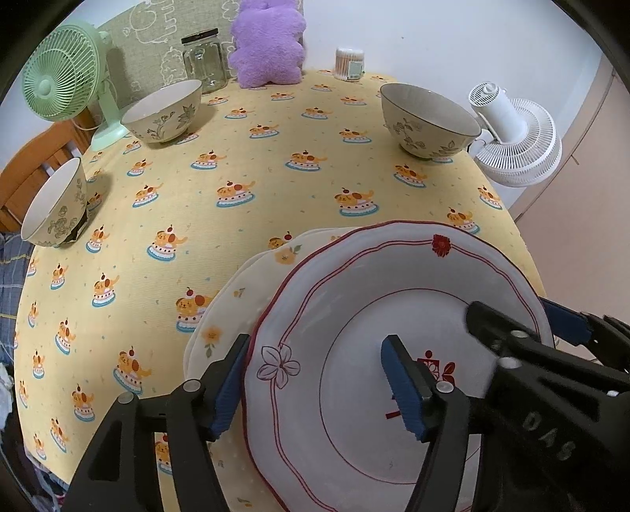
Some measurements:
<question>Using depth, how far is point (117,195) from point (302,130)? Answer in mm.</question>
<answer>254 millimeters</answer>
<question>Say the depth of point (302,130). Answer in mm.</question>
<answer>267 millimeters</answer>
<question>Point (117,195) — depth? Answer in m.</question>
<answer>0.218 meters</answer>
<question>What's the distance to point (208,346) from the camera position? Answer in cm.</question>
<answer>11.7 centimeters</answer>
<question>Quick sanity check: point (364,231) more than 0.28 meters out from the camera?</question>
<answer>no</answer>
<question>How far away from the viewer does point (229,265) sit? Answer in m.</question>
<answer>0.182 meters</answer>
